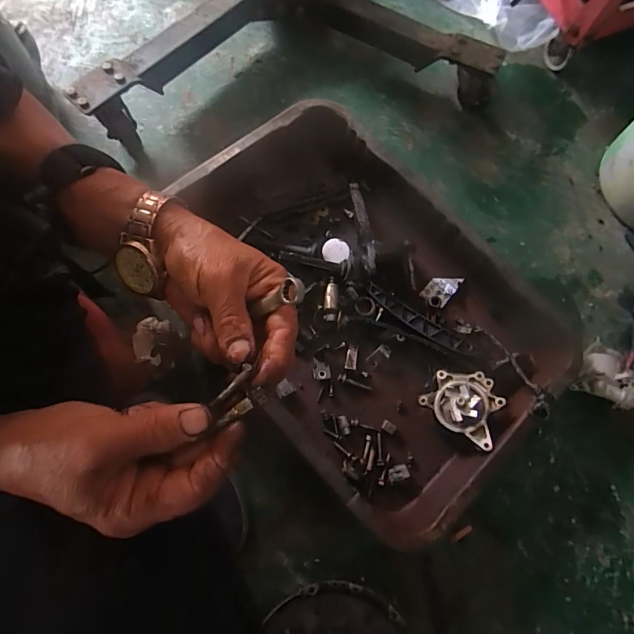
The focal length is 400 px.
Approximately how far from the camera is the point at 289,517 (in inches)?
23.80

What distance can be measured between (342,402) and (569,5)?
0.850 metres

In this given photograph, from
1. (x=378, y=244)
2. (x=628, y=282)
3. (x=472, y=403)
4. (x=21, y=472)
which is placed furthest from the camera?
(x=628, y=282)

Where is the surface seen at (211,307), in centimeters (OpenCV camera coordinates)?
(-6.4, -0.6, 24.4)

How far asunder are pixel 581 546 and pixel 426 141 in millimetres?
740

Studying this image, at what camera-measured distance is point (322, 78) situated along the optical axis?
0.827 metres

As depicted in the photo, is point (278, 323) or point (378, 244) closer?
point (278, 323)

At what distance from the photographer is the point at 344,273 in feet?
2.271

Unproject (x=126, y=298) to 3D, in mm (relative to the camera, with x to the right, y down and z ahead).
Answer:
(-324, -31, 687)

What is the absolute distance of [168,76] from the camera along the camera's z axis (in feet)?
2.399

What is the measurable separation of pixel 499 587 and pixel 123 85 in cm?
99.0

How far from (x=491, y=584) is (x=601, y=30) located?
0.985 m

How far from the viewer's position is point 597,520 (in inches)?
24.44

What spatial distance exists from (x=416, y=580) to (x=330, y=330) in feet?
1.314

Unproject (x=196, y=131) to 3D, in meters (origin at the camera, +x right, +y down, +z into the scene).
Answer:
(-0.234, -0.359, 0.781)

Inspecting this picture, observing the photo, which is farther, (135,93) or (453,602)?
(135,93)

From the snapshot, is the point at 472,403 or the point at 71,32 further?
the point at 71,32

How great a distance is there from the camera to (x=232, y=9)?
2.489 feet

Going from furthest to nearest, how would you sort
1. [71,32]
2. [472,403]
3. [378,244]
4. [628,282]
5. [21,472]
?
[71,32] → [628,282] → [378,244] → [472,403] → [21,472]

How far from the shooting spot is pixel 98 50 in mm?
821

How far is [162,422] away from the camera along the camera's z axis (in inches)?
8.52

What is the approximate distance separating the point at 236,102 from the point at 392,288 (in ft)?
1.608

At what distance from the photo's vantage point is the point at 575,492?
64.1cm
